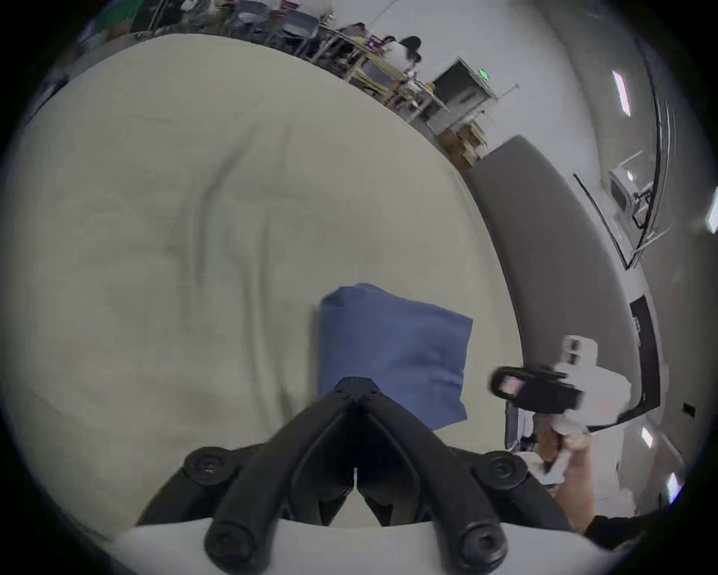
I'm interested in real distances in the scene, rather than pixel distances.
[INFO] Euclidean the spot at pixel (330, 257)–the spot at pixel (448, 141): 600.4 centimeters
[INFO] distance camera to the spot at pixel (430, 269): 39.9 centimeters
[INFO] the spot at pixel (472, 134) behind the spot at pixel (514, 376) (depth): 386.8 centimeters
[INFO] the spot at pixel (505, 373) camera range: 19.0 centimeters
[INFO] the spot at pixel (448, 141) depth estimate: 431.9 centimeters
